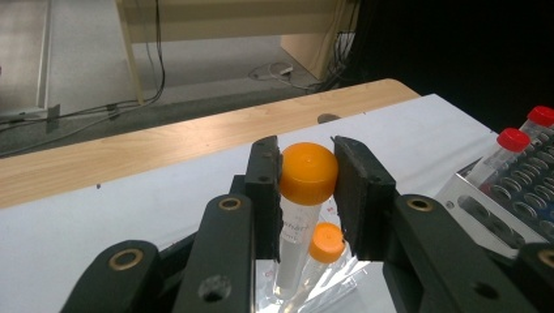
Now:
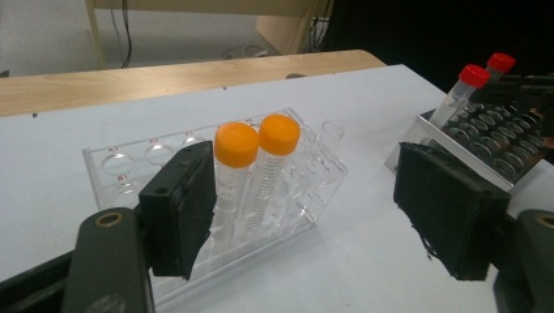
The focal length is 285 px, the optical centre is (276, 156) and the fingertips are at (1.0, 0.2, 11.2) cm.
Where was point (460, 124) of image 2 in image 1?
[501, 179]
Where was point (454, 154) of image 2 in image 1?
[496, 216]
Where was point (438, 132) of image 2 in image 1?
[476, 191]
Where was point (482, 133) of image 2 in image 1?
[526, 189]
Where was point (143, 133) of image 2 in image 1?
[191, 198]
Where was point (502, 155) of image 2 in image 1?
[549, 215]
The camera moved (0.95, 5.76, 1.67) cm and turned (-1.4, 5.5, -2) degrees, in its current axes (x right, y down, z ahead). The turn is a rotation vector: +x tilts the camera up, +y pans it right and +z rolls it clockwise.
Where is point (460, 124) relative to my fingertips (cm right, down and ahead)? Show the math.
Match in image 1: (501, 179)
Lens distortion: small
Corrected for the turn = (501, 179) rotated by (1.4, -5.5, 2) degrees = (459, 178)
Disparity in y = 178 - 124 = 54 px
Pixels from centre = 178 - 156 = 22 px
Depth = (focal length × move down - pixels from centre × move ahead) / disparity = (285 × 5.76 - 22 × 1.67) / 54 = (1641.6 - 36.74) / 54 = 1604.86 / 54 = 29.7 cm
Right of the camera ≈ 19.4 cm
Down from the camera ≈ -3.4 cm
Offset = (right, down, depth) - fingertips = (19.4, -3.4, 29.7) - (1.0, 0.2, 11.2) = (18.4, -3.6, 18.5) cm
If I closed now, would that point be between the fingertips? no
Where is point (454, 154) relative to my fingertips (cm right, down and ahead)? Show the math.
Match in image 1: (496, 216)
Lens distortion: small
Corrected for the turn = (496, 216) rotated by (1.4, -5.5, 2) degrees = (452, 212)
Disparity in y = 212 - 154 = 58 px
Pixels from centre = 212 - 156 = 56 px
Depth = (focal length × move down - pixels from centre × move ahead) / disparity = (285 × 5.76 - 56 × 1.67) / 58 = (1641.6 - 93.52) / 58 = 1548.08 / 58 = 26.7 cm
Right of the camera = (x - centre x) × depth / focal length = (454 - 276) × 26.7 / 285 = 16.7 cm
Down from the camera = (y - centre y) × depth / focal length = (154 - 156) × 26.7 / 285 = -0.2 cm
Offset = (right, down, depth) - fingertips = (16.7, -0.2, 26.7) - (1.0, 0.2, 11.2) = (15.7, -0.4, 15.5) cm
If I closed now, would that point be between the fingertips? no
